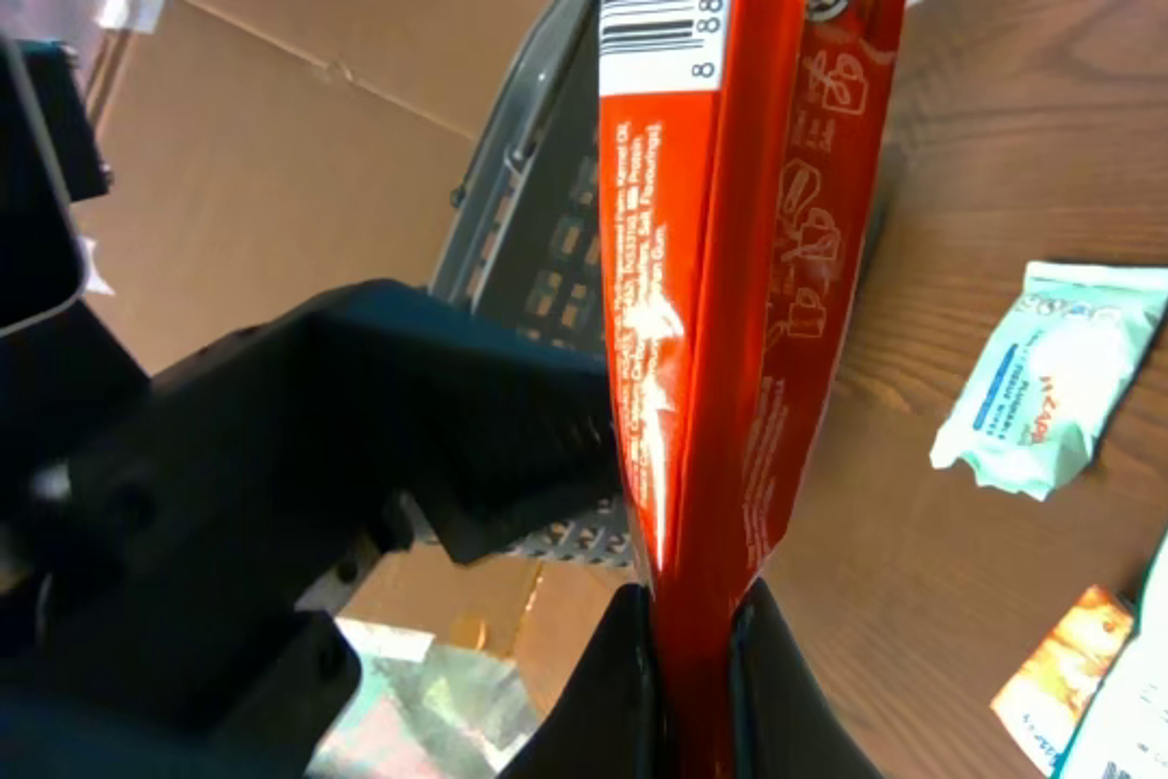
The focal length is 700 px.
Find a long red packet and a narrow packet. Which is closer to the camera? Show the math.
Long red packet: pixel (732, 219), depth ≈ 6.9 cm
Narrow packet: pixel (1073, 334), depth ≈ 34.2 cm
Compare the depths: 6.9 < 34.2
Closer: long red packet
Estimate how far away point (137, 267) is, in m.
0.683
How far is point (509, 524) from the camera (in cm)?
15.1
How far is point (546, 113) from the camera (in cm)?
39.2
